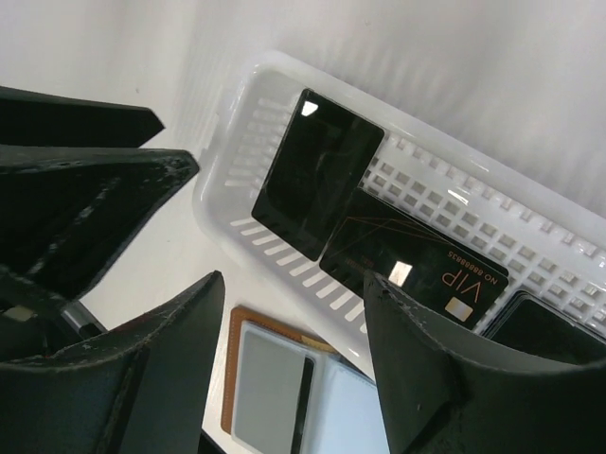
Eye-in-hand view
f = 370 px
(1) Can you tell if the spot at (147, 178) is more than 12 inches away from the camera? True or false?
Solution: false
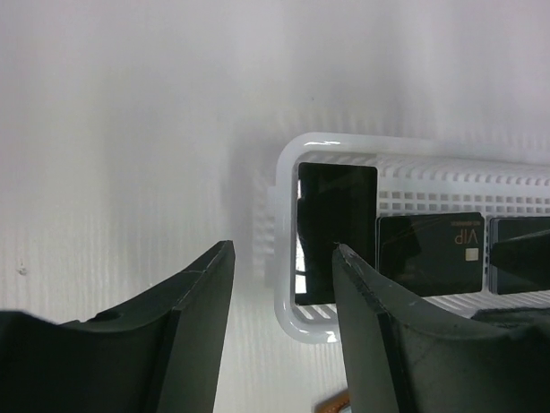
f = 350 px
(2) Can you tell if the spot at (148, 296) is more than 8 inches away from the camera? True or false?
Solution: false
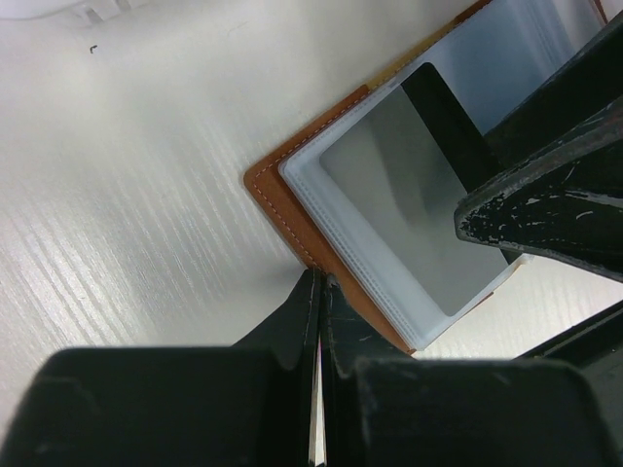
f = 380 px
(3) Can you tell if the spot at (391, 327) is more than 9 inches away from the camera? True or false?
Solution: false
